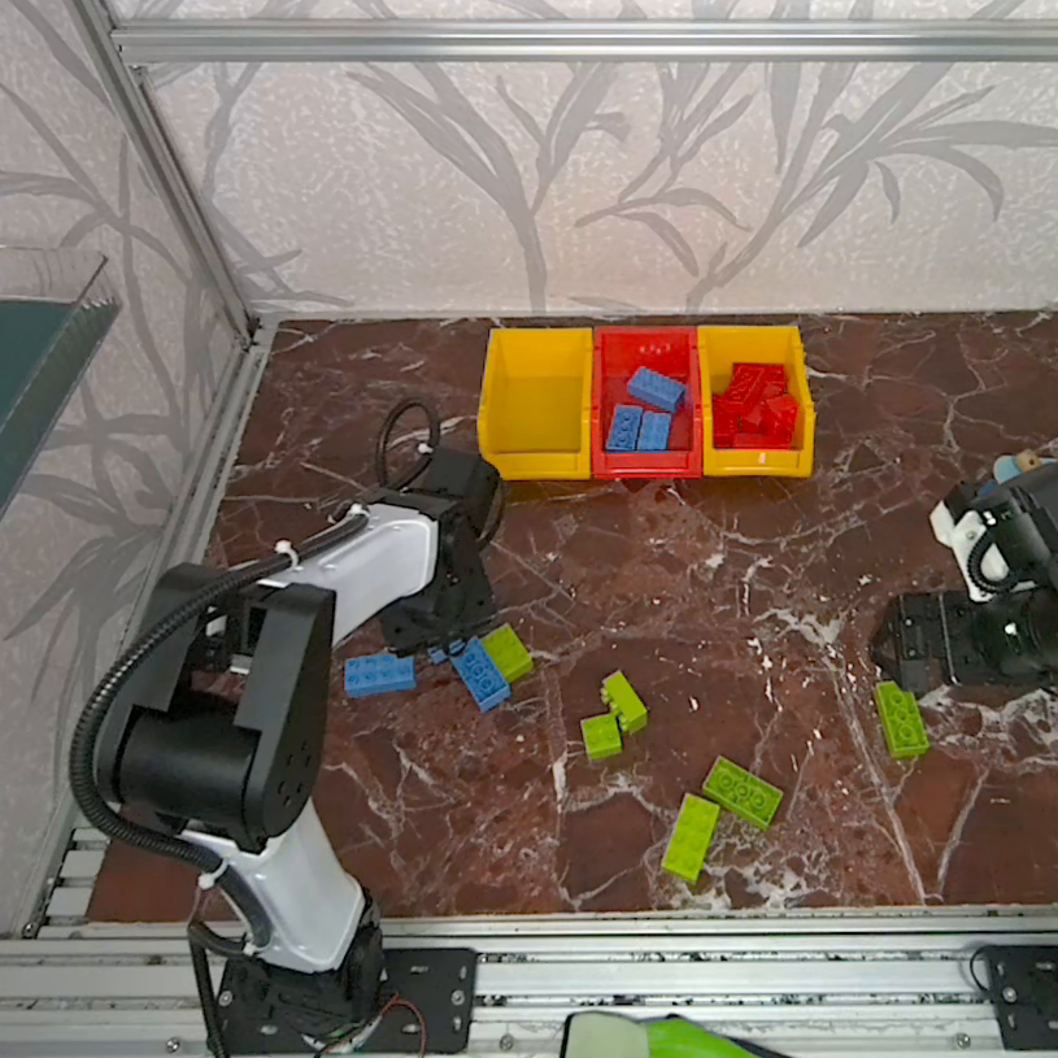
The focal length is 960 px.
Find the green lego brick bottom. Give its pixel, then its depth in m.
(692, 832), 0.817 m
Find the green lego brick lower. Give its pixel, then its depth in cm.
(730, 783), 84.1 cm
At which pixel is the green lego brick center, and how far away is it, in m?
(619, 696), 0.887 m
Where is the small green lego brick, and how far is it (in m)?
(601, 736), 0.874 m
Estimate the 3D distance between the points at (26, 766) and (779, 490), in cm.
77.3
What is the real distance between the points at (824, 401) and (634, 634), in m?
0.38
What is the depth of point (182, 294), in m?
1.14
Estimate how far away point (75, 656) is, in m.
0.94
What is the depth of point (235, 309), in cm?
122.4
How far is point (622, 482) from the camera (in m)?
1.07
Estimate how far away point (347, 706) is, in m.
0.91
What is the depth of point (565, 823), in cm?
84.0
